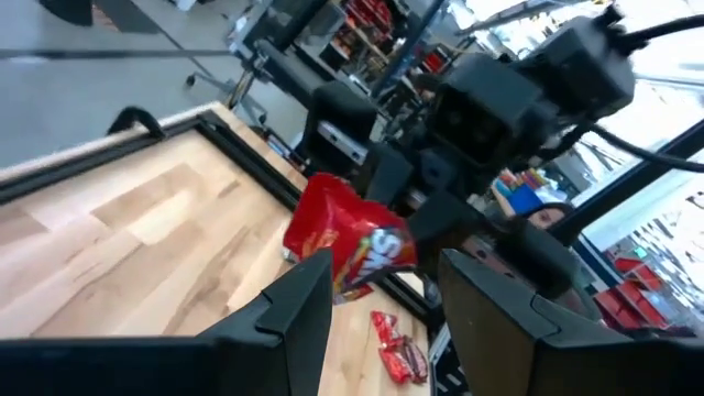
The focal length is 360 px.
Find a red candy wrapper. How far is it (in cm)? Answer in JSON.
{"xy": [343, 223], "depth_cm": 15.3}
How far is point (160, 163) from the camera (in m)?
0.619
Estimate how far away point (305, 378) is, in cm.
7.0
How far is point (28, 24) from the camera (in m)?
1.862
